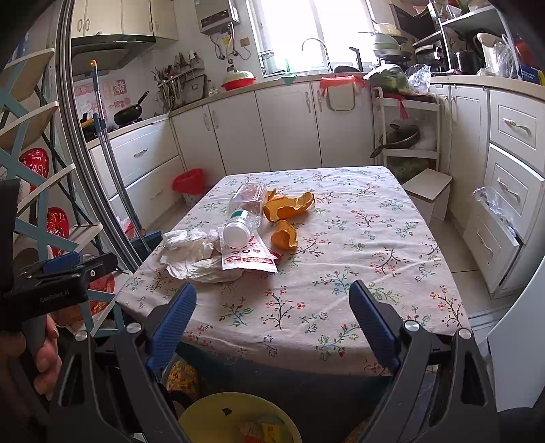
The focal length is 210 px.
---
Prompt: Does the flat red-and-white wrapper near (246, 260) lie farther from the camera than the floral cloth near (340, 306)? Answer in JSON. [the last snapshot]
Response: {"value": true}

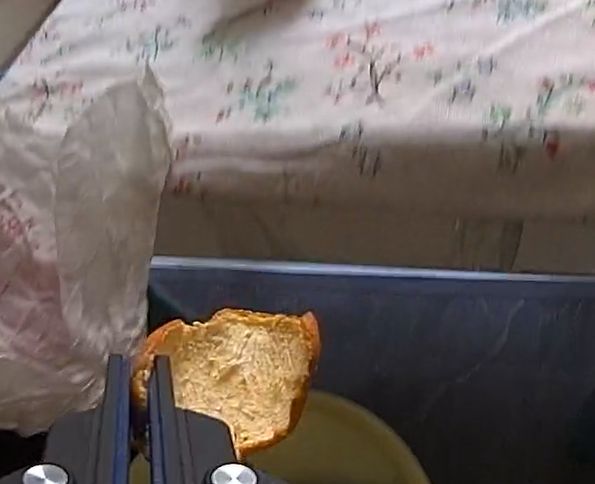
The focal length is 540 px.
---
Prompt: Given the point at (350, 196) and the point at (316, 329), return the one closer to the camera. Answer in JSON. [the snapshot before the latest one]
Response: {"value": "point at (316, 329)"}

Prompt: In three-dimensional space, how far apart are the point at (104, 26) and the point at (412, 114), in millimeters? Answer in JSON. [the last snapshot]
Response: {"value_mm": 245}

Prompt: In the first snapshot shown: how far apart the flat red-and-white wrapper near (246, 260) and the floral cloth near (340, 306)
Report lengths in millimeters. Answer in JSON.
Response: {"value_mm": 126}

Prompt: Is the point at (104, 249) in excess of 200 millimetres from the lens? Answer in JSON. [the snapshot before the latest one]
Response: {"value": true}

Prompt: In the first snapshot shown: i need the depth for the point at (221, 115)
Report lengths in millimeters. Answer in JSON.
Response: {"value_mm": 1311}

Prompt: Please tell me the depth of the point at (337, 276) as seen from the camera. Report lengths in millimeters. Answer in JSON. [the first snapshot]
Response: {"value_mm": 245}

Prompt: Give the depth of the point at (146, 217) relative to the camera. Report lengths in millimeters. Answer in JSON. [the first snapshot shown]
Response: {"value_mm": 1265}

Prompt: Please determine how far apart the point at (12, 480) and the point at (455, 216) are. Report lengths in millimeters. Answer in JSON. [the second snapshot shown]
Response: {"value_mm": 163}

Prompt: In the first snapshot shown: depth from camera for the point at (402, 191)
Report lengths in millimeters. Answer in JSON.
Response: {"value_mm": 384}

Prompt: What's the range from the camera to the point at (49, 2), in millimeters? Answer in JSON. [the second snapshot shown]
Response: {"value_mm": 1406}

